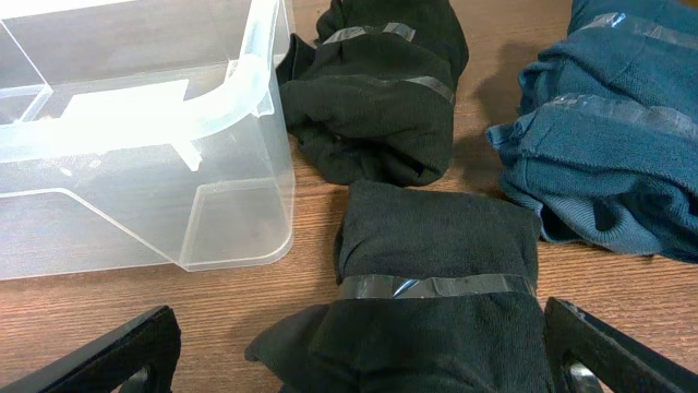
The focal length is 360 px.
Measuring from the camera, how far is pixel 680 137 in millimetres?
173

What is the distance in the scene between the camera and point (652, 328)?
19.2 cm

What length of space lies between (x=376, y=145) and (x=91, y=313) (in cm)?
21.8

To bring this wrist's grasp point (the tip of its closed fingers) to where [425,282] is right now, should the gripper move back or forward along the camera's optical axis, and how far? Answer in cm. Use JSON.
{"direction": "forward", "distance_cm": 8.2}

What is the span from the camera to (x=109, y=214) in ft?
0.59

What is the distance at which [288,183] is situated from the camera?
0.23m

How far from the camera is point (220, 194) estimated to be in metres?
0.18

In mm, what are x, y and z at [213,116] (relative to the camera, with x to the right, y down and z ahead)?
(-50, -30, 133)

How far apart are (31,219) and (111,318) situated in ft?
0.27

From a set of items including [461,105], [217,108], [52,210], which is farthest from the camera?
[461,105]

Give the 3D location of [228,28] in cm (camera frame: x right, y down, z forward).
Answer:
(-10.8, -15.3, 32.5)

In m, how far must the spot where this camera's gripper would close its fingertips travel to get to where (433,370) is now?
0.07

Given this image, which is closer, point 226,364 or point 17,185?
point 17,185

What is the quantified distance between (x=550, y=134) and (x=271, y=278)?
18.9 centimetres

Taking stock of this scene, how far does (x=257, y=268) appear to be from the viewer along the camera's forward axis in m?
0.24

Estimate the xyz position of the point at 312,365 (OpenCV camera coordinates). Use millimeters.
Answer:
(-14, 74, 153)

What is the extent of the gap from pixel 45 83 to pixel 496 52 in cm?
45.8

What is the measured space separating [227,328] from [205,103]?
0.14 m

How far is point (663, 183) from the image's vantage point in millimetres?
170

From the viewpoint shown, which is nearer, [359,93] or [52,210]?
[52,210]

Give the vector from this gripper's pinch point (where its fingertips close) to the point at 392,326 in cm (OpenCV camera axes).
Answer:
(2.1, 2.5, 6.6)

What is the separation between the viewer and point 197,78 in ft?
1.14

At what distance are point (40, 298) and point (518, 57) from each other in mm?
447

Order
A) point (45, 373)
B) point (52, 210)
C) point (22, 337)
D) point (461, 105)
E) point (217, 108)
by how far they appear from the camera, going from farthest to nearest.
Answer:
point (461, 105) → point (22, 337) → point (52, 210) → point (217, 108) → point (45, 373)

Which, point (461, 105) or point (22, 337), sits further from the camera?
point (461, 105)

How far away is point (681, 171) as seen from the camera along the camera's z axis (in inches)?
6.47

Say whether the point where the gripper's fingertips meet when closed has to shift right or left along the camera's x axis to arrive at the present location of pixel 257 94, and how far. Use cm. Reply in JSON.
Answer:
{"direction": "left", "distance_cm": 3.5}
